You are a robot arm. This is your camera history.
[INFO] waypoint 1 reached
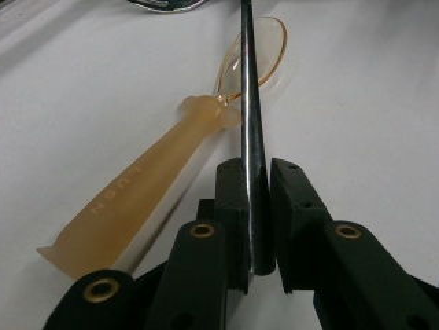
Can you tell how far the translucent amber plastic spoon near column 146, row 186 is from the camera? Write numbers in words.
Ten centimetres.
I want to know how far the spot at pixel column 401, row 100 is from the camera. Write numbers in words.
Fifteen centimetres.
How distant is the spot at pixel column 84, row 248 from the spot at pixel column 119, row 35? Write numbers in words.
Ten centimetres.
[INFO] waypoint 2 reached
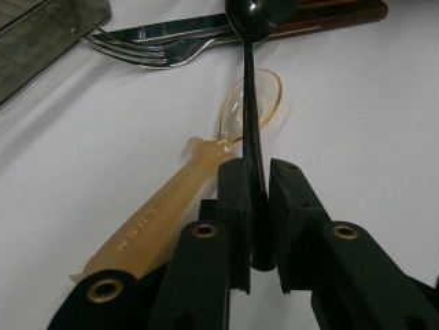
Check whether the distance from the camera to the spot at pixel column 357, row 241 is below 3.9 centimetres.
Nope.
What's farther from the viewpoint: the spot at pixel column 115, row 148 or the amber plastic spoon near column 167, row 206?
The spot at pixel column 115, row 148.
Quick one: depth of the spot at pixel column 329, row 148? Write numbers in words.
Fifteen centimetres.
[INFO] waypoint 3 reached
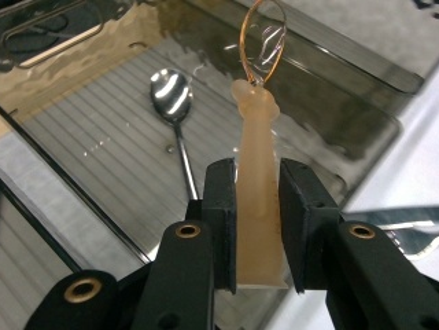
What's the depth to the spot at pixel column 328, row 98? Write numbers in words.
Twenty-one centimetres.
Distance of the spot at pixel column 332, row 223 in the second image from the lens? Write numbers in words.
Seven centimetres.
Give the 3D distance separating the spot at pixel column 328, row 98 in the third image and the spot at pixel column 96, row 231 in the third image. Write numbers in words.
Nineteen centimetres.
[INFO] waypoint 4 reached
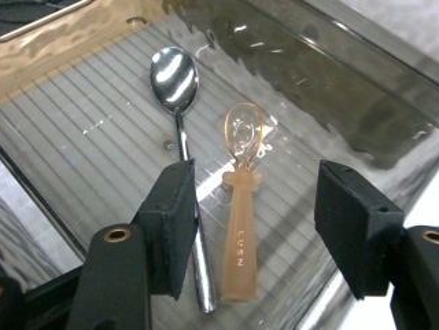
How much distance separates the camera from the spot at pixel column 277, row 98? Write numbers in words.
Twenty-four centimetres.
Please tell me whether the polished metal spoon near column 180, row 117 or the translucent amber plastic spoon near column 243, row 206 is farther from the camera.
The polished metal spoon.
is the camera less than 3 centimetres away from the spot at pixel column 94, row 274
Nope.
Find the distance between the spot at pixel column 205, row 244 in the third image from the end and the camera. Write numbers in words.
Six centimetres.
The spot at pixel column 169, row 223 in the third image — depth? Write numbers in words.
Twenty-one centimetres.
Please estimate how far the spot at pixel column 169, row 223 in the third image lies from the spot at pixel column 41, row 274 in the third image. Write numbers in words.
Eight centimetres.
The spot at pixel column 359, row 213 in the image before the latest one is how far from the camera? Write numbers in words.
Twenty-two centimetres.
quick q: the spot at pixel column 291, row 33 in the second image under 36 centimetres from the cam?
Yep.
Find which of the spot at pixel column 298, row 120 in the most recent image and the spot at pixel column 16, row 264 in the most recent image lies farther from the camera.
The spot at pixel column 298, row 120 in the most recent image.
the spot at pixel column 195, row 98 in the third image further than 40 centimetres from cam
Nope.
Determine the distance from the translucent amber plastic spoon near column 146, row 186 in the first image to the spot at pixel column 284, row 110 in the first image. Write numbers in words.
Seven centimetres.
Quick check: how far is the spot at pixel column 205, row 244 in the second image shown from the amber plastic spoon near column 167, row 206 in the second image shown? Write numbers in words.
Four centimetres.
